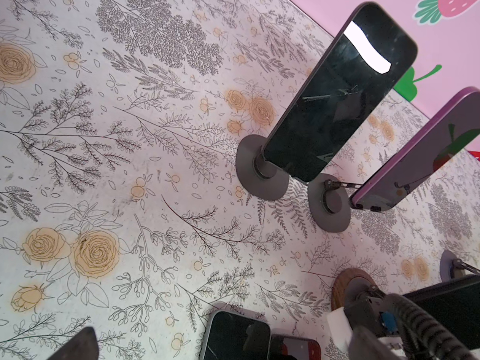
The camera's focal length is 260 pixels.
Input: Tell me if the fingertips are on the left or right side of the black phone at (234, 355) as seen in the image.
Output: left
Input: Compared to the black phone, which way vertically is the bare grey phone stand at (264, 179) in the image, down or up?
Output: up
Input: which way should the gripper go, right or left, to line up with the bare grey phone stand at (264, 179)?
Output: right
